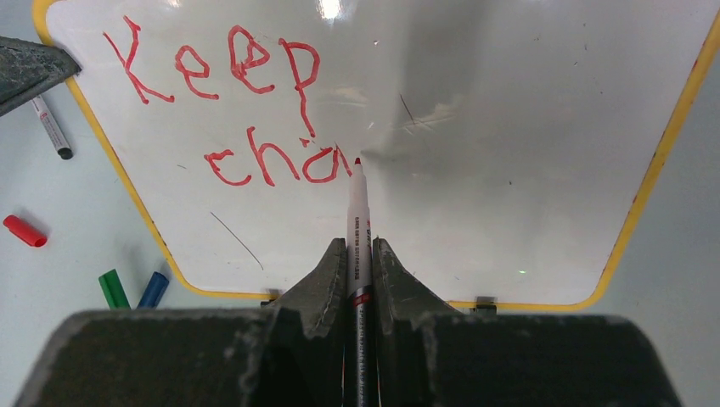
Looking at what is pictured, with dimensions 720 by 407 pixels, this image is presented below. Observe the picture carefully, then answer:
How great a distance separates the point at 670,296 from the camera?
25.4cm

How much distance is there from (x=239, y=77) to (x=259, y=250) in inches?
4.53

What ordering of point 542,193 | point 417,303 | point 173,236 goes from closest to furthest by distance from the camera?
point 417,303, point 542,193, point 173,236

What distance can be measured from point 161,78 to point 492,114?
164 mm

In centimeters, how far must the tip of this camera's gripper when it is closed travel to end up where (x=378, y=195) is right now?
6.2

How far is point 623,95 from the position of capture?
0.160m

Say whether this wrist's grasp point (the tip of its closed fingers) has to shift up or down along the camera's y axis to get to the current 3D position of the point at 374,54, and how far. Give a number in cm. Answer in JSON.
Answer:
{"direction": "up", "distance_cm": 8.5}

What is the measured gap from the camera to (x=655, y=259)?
26.0cm

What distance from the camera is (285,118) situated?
18.7cm

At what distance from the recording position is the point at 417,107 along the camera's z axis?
17.5 centimetres

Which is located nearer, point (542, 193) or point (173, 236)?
point (542, 193)

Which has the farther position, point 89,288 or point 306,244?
point 89,288

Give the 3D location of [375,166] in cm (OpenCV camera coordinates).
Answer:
(0.7, -2.1, 19.6)

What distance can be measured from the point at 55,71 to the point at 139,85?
0.037 metres

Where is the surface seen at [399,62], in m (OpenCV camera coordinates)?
(0.016, -0.064, 0.164)

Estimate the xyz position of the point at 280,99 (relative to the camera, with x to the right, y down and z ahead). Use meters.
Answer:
(-0.041, -0.053, 0.181)

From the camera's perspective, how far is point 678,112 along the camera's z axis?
162 millimetres

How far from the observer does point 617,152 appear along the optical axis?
0.575 feet

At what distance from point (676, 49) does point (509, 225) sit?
106mm

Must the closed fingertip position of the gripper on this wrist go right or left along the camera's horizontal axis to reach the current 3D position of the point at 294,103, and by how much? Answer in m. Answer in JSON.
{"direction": "left", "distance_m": 0.034}

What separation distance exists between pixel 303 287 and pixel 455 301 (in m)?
0.178

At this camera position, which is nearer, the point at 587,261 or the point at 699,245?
the point at 587,261

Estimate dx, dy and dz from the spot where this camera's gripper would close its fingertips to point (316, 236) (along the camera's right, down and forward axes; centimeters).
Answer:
(-2.9, 0.3, 8.1)

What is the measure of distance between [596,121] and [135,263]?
355mm

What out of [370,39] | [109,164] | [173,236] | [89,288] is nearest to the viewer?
[370,39]

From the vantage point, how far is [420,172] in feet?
0.639

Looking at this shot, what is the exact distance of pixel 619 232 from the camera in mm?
202
